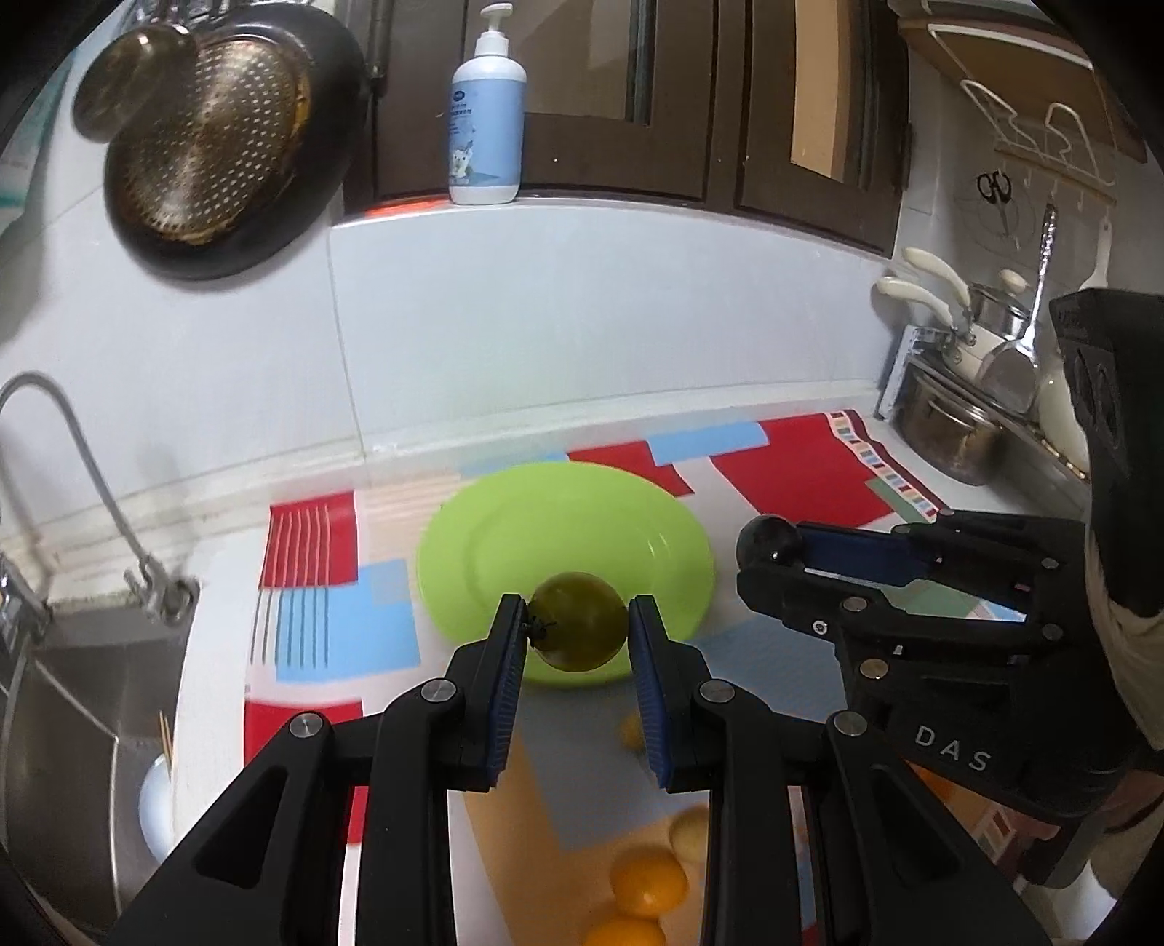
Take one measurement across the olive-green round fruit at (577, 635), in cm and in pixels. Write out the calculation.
Real span ≈ 2.7 cm
Endpoints: (576, 571), (578, 674)
Apparent span = √((578 − 576)² + (674 − 571)²) = 103 px
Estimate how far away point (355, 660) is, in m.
0.257
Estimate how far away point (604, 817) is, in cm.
19.1
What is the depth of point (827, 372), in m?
0.523
